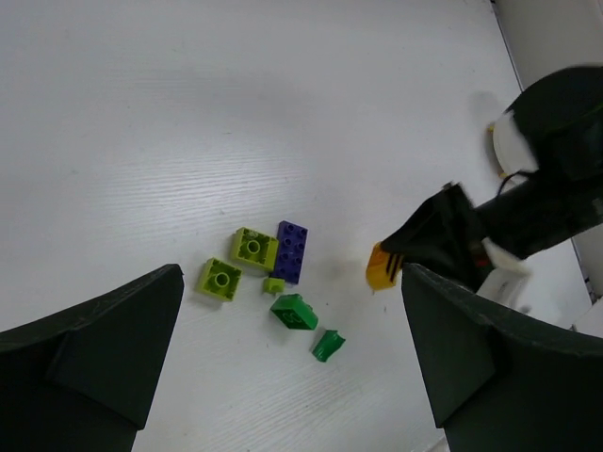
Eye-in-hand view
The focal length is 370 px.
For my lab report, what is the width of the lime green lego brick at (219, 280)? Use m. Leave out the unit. 0.034
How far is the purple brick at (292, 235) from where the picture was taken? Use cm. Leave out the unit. 39.7
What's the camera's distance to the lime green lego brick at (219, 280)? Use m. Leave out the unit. 0.343
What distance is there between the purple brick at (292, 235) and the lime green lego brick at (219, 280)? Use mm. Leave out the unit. 95
